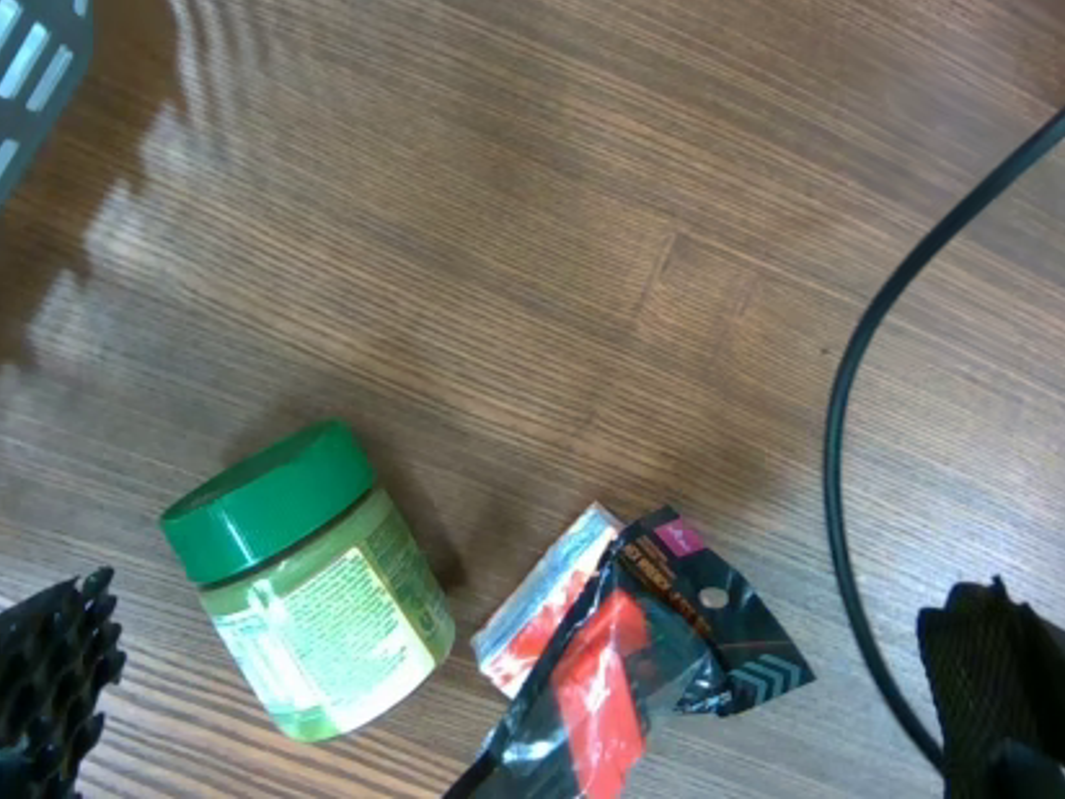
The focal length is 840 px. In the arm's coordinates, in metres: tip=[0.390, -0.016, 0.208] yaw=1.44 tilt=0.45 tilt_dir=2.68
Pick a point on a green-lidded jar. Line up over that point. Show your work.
Green-lidded jar: at (290, 539)
Going straight down, the gripper lands at: (423, 405)
Offset right in the picture: about -0.041 m
Offset up in the picture: about -0.032 m
Picture right, in the arm's axes = (cos(yaw), sin(yaw)) = (cos(1.44), sin(1.44)) = (0.130, 0.991)
Picture up, in the arm's axes = (-sin(yaw), cos(yaw)) = (-0.991, 0.130)
Move = offset right * picture right + offset up * picture up = -0.041 * (0.130, 0.991) + (-0.032) * (-0.991, 0.130) = (0.026, -0.045) m
Target = tip + move = (0.390, -0.016) + (0.026, -0.045) = (0.416, -0.061) m
Length of the move = sqrt(0.026^2 + (-0.045)^2) = 0.052 m
Lined up to begin with (within 0.02 m)? 0.052 >= 0.02, so no
